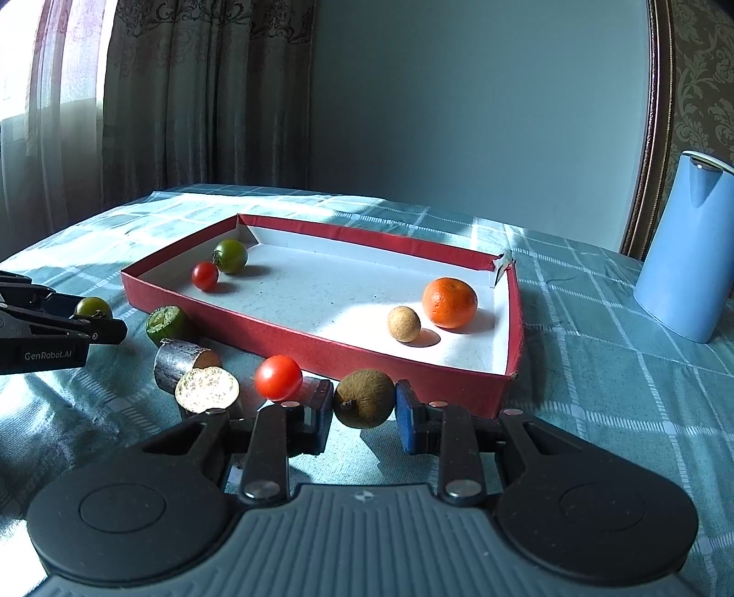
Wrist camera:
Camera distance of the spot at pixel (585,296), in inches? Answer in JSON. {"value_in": 13.8}
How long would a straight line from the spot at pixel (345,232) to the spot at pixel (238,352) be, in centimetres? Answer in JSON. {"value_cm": 19.3}
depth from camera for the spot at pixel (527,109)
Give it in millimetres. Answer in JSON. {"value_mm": 833}
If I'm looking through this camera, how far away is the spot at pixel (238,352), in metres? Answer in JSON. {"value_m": 0.225}
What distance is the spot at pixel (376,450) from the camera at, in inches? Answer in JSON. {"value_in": 6.6}
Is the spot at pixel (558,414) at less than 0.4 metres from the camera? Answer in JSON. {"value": true}
